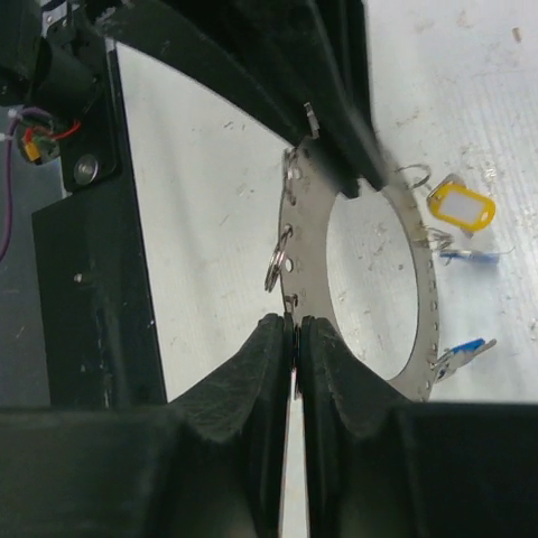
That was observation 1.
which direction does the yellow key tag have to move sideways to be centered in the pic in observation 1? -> left
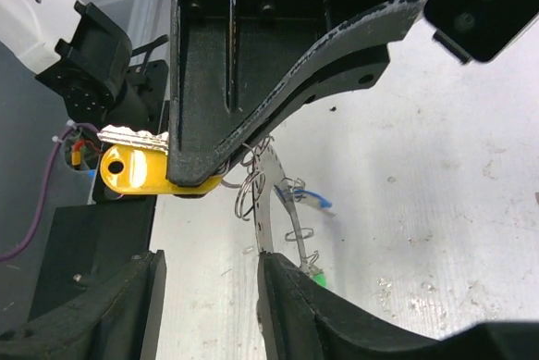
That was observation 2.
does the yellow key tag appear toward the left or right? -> left
